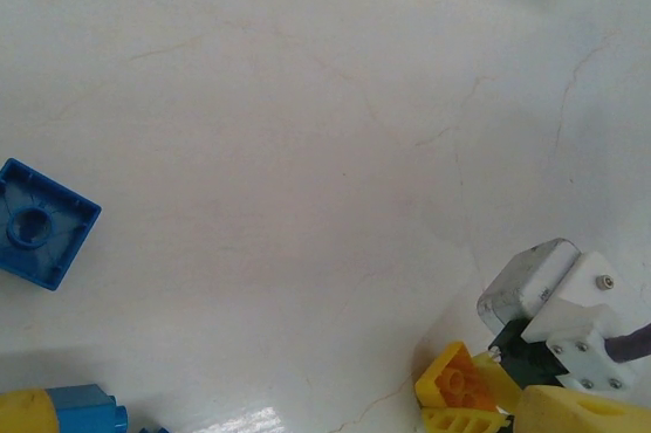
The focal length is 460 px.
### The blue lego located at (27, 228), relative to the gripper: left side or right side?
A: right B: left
B: left

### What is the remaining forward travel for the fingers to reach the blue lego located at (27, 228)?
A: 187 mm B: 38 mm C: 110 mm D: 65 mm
D: 65 mm

